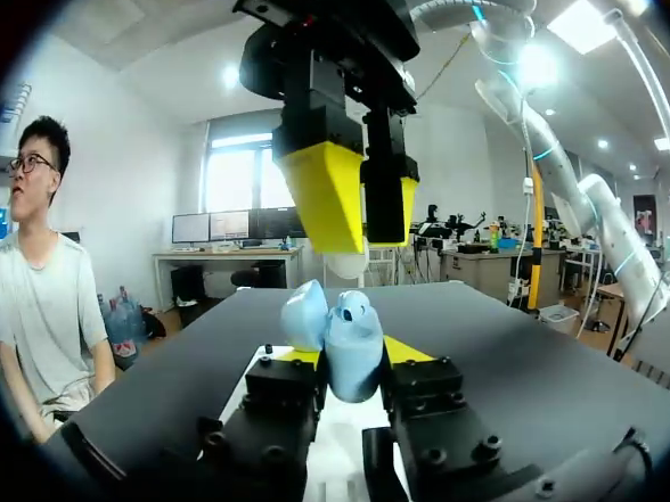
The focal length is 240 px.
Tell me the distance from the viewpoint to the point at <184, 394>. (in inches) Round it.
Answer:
Close to 8 in.
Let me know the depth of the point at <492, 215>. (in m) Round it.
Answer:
The point at <492, 215> sits about 2.56 m away.
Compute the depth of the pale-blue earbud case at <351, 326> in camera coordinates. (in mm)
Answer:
Its depth is about 95 mm.
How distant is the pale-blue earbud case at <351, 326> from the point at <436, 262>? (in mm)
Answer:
Roughly 2215 mm in a straight line.
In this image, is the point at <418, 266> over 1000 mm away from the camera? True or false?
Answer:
true
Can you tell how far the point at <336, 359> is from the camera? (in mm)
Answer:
The camera is 91 mm from the point at <336, 359>.
